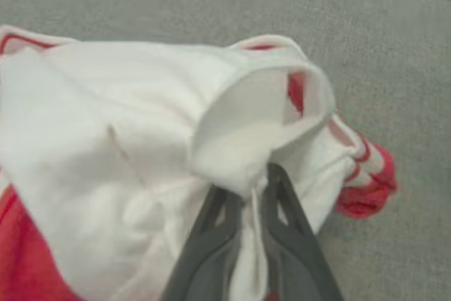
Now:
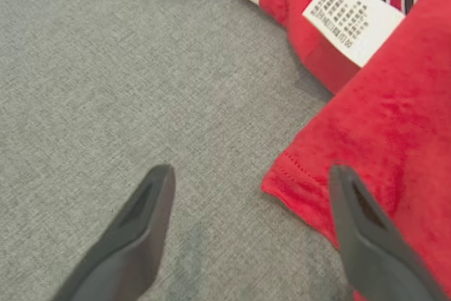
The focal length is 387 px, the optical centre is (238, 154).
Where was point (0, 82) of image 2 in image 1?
out of view
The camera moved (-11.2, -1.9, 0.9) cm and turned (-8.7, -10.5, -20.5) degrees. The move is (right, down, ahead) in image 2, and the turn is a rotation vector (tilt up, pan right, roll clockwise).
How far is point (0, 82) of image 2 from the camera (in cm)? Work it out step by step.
Same point in image 1: out of view, so can't triangulate
Depth ~ 19.0 cm
